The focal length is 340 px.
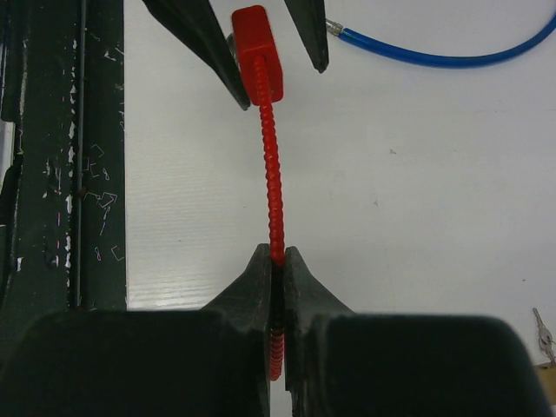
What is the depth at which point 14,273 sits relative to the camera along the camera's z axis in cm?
27.3

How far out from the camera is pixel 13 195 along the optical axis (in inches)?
11.34

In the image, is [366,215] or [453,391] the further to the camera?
[366,215]

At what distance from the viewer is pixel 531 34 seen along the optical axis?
0.434 metres

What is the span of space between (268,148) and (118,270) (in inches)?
9.22

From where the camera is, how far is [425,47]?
40.0 centimetres

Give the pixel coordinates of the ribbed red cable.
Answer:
(273, 178)

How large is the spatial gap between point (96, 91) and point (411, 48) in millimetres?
350

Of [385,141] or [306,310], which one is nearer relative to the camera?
[306,310]

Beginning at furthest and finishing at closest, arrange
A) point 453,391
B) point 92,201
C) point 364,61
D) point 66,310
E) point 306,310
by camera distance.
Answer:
point 364,61 → point 92,201 → point 66,310 → point 306,310 → point 453,391

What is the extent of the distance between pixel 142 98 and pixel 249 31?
0.715ft

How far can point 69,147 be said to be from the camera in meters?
0.305

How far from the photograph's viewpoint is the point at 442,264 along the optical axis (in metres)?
0.337

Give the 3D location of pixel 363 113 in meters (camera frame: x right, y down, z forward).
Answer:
(0.088, -0.106, 0.364)

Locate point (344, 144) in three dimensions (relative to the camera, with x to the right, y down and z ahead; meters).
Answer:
(0.065, -0.070, 0.351)

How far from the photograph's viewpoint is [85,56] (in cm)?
33.9

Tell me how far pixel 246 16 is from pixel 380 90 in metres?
0.258

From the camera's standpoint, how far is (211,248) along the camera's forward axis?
1.001 ft
